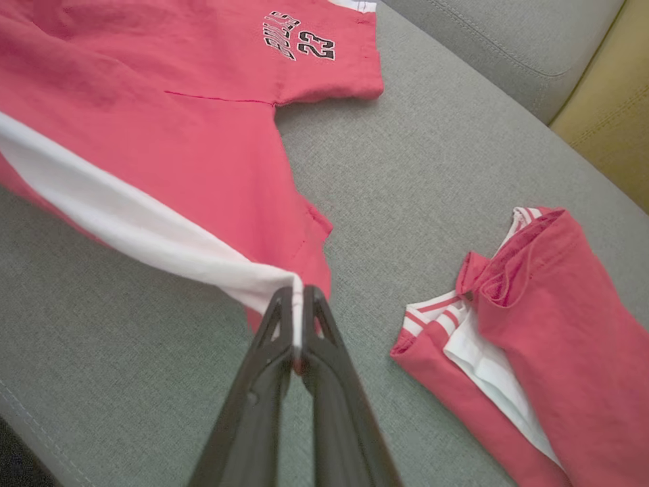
I need to know which of pixel (209,24) and pixel (16,26) is farther from the camera. Use a full sentence.
Measured from the camera, the farther of pixel (209,24) and pixel (16,26) is pixel (209,24).
Would you say the garment at (130,136) sits under 410 millimetres away from the camera? Return a boolean.
true
Quick one: depth of pixel (251,147)? In millimeters, please. Use a full sentence.
The scene depth at pixel (251,147) is 213 millimetres.
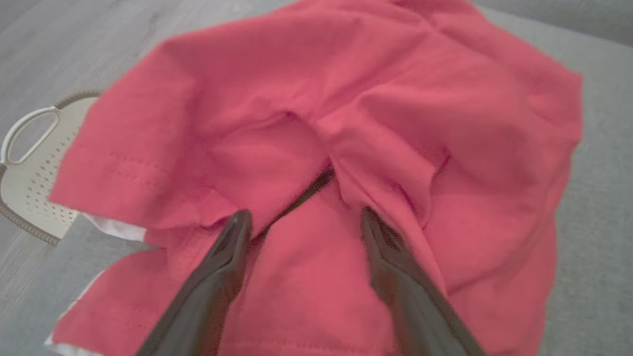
I need to know which of the cream perforated basket at (36,170) and pixel (25,330) is farther from the camera. Use a full sentence.
Measured from the camera, the farther of the cream perforated basket at (36,170) and pixel (25,330) is the cream perforated basket at (36,170).
Would you say pixel (225,277) sits under 50 millimetres away from the camera? Return a boolean.
false
Quick one: depth of pixel (22,136)? In millimeters, please. Use a full sentence.
The scene depth at pixel (22,136) is 402 millimetres.
